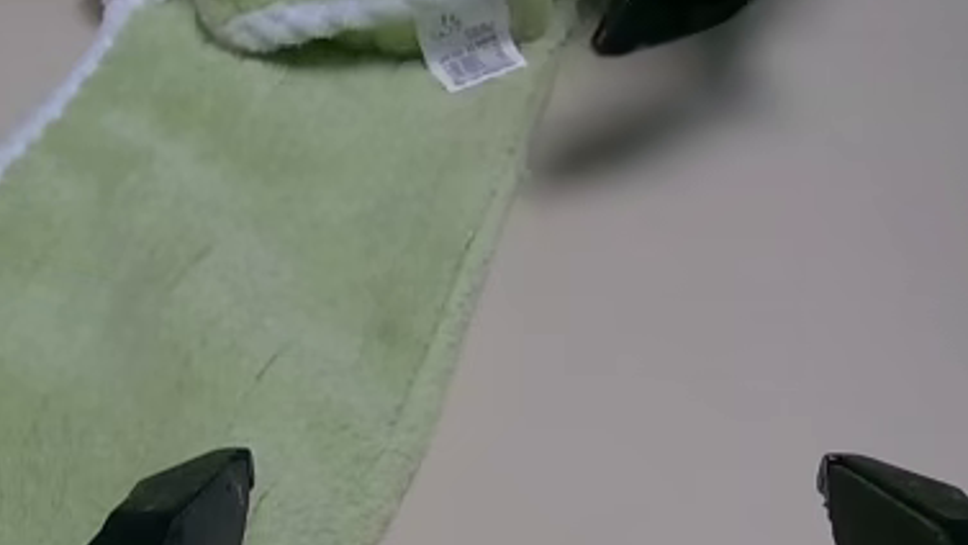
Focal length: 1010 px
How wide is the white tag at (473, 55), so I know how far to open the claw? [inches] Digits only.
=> 1.0
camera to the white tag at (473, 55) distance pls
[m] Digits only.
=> 0.286
